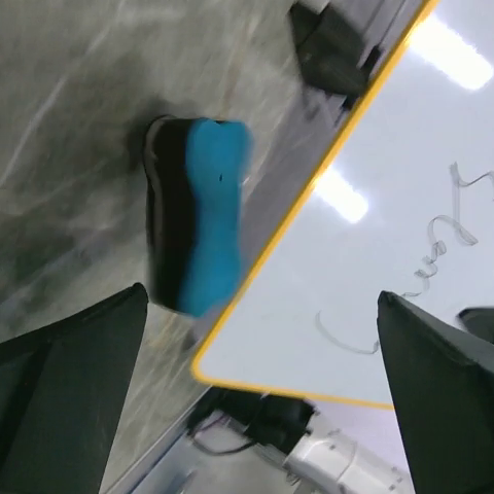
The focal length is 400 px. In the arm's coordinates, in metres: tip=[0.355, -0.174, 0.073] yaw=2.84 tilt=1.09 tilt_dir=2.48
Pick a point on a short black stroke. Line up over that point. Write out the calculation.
Short black stroke: pixel (425, 273)
Going straight down, the gripper lands at: (223, 276)
Error right in the image ≈ 0.123 m
Error up in the image ≈ -0.174 m
Image right, in the arm's axes = (cos(yaw), sin(yaw)) = (cos(2.84), sin(2.84)) = (-0.955, 0.297)
Image up, in the arm's axes = (-sin(yaw), cos(yaw)) = (-0.297, -0.955)
Move = error right * image right + error up * image up = 0.123 * (-0.955, 0.297) + (-0.174) * (-0.297, -0.955) = (-0.066, 0.203) m
Goal = tip + move = (0.355, -0.174) + (-0.066, 0.203) = (0.289, 0.029) m
Distance to move = sqrt((-0.066)^2 + 0.203^2) = 0.213 m
Already lined up (within 0.02 m)? 0.213 >= 0.02, so no
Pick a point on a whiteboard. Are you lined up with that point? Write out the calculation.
Whiteboard: pixel (487, 97)
Going straight down, the gripper lands at: (223, 276)
Error right in the image ≈ 0.196 m
Error up in the image ≈ -0.055 m, after correcting for the viewing angle (in raw pixels, the point is above the landing spot)
Image right, in the arm's axes = (cos(yaw), sin(yaw)) = (cos(2.84), sin(2.84)) = (-0.955, 0.297)
Image up, in the arm's axes = (-sin(yaw), cos(yaw)) = (-0.297, -0.955)
Move = error right * image right + error up * image up = 0.196 * (-0.955, 0.297) + (-0.055) * (-0.297, -0.955) = (-0.171, 0.111) m
Goal = tip + move = (0.355, -0.174) + (-0.171, 0.111) = (0.184, -0.063) m
Distance to move = sqrt((-0.171)^2 + 0.111^2) = 0.204 m
Lined up (within 0.02 m)? 0.204 >= 0.02, so no
